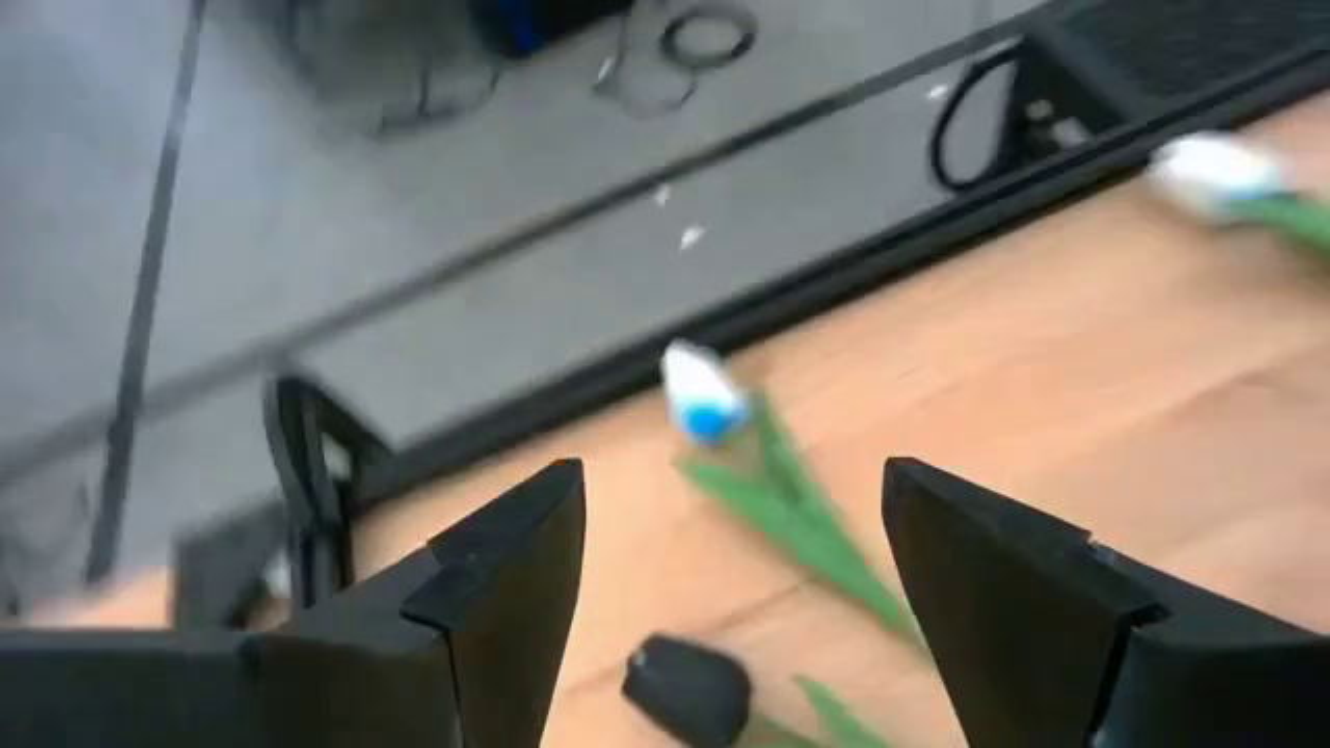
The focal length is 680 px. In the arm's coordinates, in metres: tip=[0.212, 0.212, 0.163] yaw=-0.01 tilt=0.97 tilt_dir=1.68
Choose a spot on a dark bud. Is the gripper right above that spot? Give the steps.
Dark bud: pixel (686, 684)
Where the gripper would land: (780, 699)
Gap right in the image: about -0.032 m
Gap up in the image: about 0.002 m
Image right, in the arm's axes = (cos(yaw), sin(yaw)) = (cos(-0.01), sin(-0.01)) = (1.000, -0.010)
Image up, in the arm's axes = (-sin(yaw), cos(yaw)) = (0.010, 1.000)
Move = gap right * image right + gap up * image up = -0.032 * (1.000, -0.010) + 0.002 * (0.010, 1.000) = (-0.032, 0.002) m
New position = tip + move = (0.212, 0.212) + (-0.032, 0.002) = (0.180, 0.214) m
Length of the move = sqrt((-0.032)^2 + 0.002^2) = 0.032 m
Lined up (within 0.02 m)? 0.032 >= 0.02, so no
